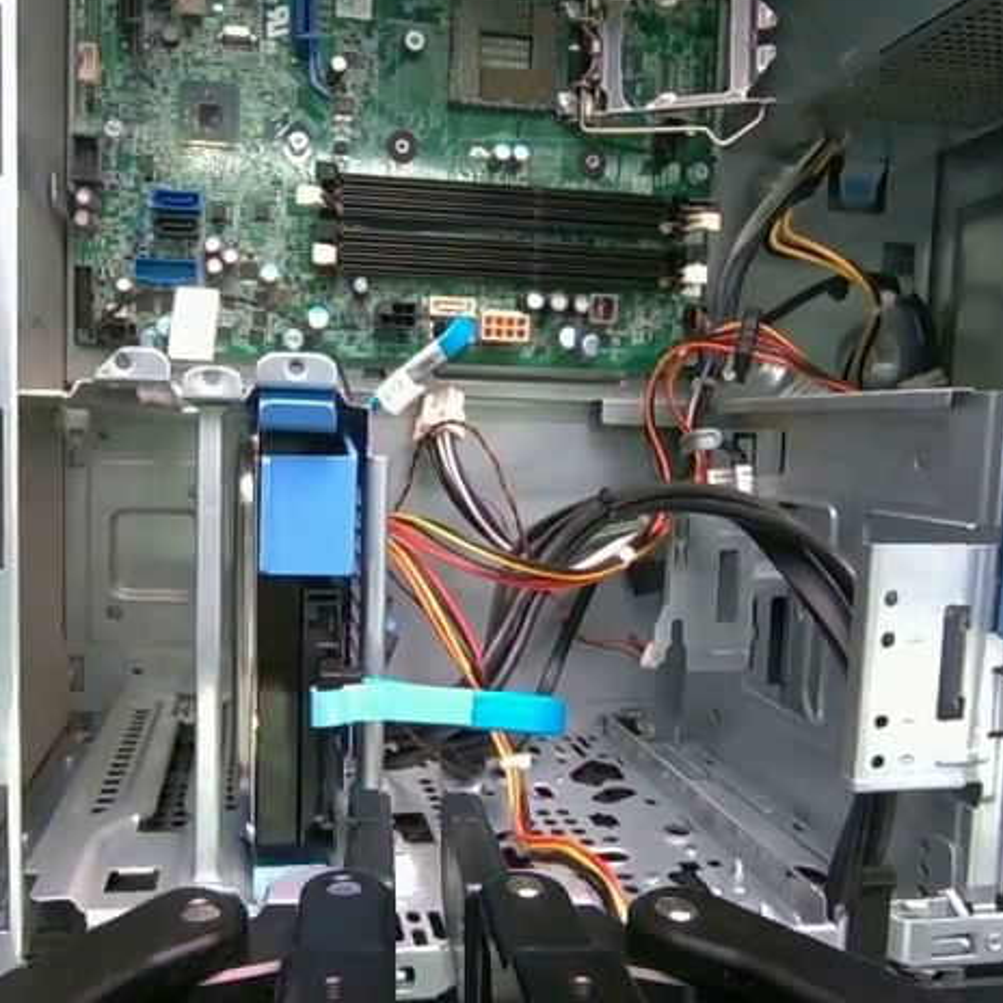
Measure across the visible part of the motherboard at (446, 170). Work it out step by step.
Actual size: about 24.7 cm
Edge pixels: (70, 170), (712, 170)
Apparent size = 712 - 70 = 642 px
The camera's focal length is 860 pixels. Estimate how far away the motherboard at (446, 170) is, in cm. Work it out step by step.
Depth = focal length * actual size / apparent size = 860 * 24.7 / 642 = 33.1 cm
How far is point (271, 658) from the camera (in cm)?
19.4
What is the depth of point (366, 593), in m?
0.202
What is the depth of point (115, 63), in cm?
31.0
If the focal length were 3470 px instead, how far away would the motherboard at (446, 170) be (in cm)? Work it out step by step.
Depth = focal length * actual size / apparent size = 3470 * 24.7 / 642 = 133.5 cm
